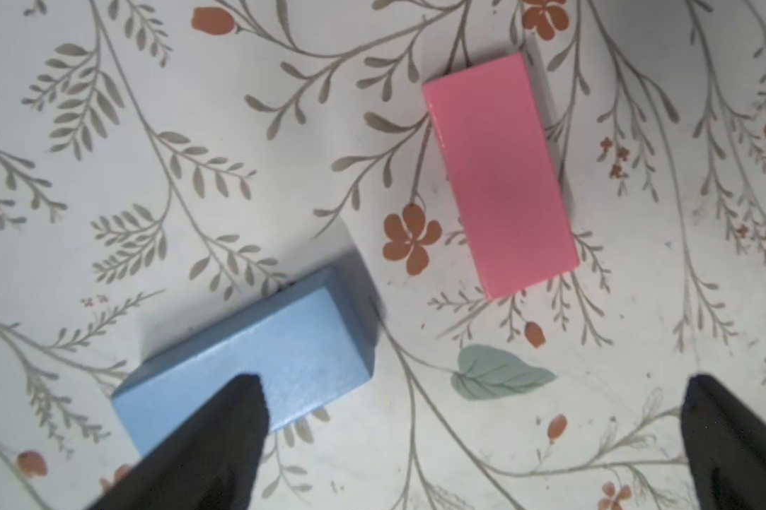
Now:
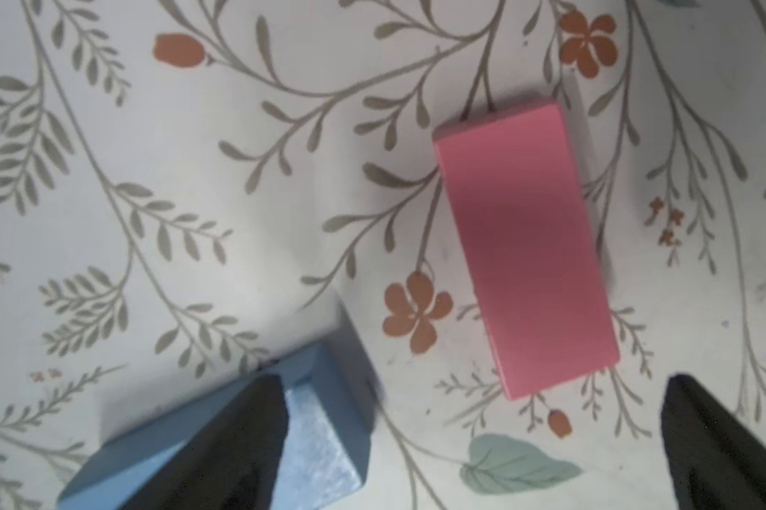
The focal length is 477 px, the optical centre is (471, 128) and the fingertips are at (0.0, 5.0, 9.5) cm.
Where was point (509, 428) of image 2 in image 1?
[492, 339]
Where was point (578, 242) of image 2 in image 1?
[543, 175]
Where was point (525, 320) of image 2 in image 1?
[502, 241]
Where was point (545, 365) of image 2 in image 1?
[518, 270]
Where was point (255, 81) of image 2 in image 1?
[275, 45]
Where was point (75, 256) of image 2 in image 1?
[123, 195]
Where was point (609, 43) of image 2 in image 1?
[561, 11]
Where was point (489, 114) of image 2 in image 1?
[467, 69]
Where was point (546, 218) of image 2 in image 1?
[516, 155]
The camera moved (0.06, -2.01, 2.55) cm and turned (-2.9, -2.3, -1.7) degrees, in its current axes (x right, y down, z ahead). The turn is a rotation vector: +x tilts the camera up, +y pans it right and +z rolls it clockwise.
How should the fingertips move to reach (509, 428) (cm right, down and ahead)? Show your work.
Same point in image 1: (492, 339)
Lens distortion: small
With the camera's turn undone = (492, 339) rotated by (2.9, 2.3, 1.7) degrees = (505, 312)
Shift in y = 312 - 428 = -116 px
Pixels from centre = 312 - 128 = 184 px
Depth = (focal length × move down - pixels from centre × move ahead) / shift = (477 × (-2.01) - 184 × 2.55) / (-116) = (-958.77 - 469.2) / (-116) = -1427.97 / (-116) = 12.3 cm
Right of the camera ≈ 1.0 cm
Down from the camera ≈ 7.3 cm
Offset = (right, down, depth) - fingertips = (1.0, 7.3, 12.3) - (0.0, 5.0, 9.5) = (1.0, 2.3, 2.8) cm
Would the fingertips close on that exact spot? no
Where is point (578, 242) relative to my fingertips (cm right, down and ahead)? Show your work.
Same point in image 1: (543, 175)
Lens distortion: small
With the camera's turn undone = (543, 175) rotated by (2.9, 2.3, 1.7) degrees = (561, 153)
Shift in y = 153 - 242 = -89 px
Pixels from centre = 153 - 128 = 25 px
Depth = (focal length × move down - pixels from centre × move ahead) / shift = (477 × (-2.01) - 25 × 2.55) / (-89) = (-958.77 - 63.75) / (-89) = -1022.52 / (-89) = 11.5 cm
Right of the camera = (x - centre x) × depth / focal length = (578 - 471) × 11.5 / 477 = 2.6 cm
Down from the camera = (y - centre y) × depth / focal length = (242 - 128) × 11.5 / 477 = 2.7 cm
Offset = (right, down, depth) - fingertips = (2.6, 2.7, 11.5) - (0.0, 5.0, 9.5) = (2.6, -2.3, 2.0) cm
Would the fingertips close on that exact spot? no
